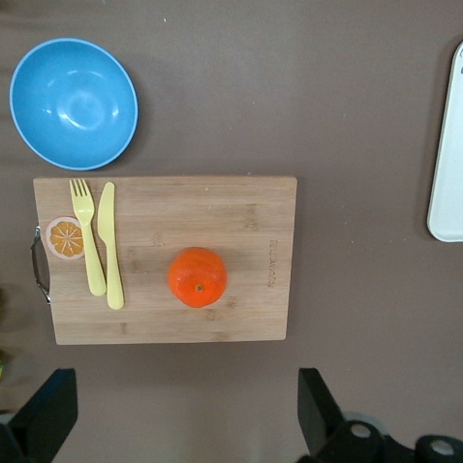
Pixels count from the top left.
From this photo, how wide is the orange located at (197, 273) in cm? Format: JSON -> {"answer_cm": 7.2}
